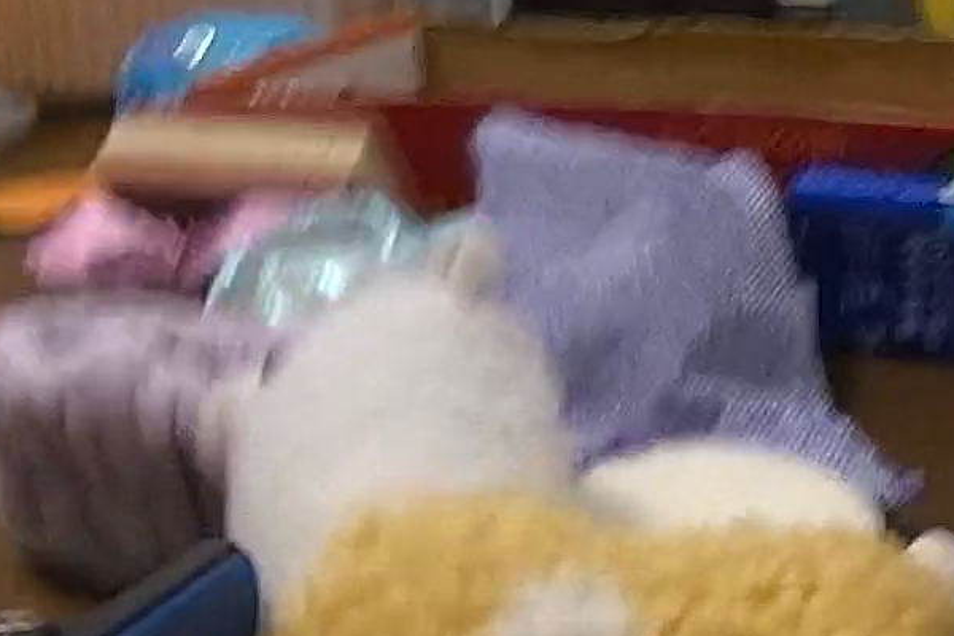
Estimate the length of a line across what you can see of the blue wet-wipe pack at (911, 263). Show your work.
Actual span ≈ 5.5 cm
Edge pixels: (904, 354), (919, 173)
Span in the image = √((919 - 904)² + (354 - 173)²) = 182 px
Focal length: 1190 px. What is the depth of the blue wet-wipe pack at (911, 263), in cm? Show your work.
Distance from the camera = focal length · actual span / span in the image = 1190 · 5.5 / 182 = 36.0 cm
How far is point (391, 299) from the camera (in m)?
0.19
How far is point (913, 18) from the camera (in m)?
3.14
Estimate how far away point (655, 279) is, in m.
0.29
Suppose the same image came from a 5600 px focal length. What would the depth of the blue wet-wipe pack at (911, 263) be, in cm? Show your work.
Distance from the camera = focal length · actual span / span in the image = 5600 · 5.5 / 182 = 169.2 cm
